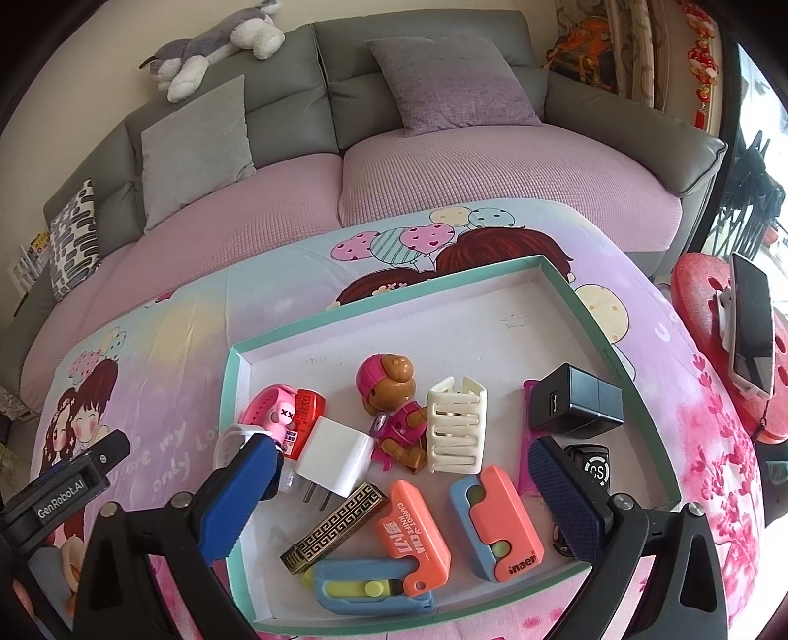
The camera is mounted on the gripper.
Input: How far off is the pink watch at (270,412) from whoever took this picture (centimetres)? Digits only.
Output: 18.5
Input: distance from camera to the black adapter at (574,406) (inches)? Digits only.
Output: 5.6
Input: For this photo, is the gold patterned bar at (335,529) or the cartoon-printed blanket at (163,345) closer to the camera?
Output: gold patterned bar
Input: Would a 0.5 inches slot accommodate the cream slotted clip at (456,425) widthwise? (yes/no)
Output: No.
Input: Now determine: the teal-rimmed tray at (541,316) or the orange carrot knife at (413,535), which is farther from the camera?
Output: teal-rimmed tray
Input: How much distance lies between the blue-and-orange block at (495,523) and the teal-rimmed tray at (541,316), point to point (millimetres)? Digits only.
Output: 172
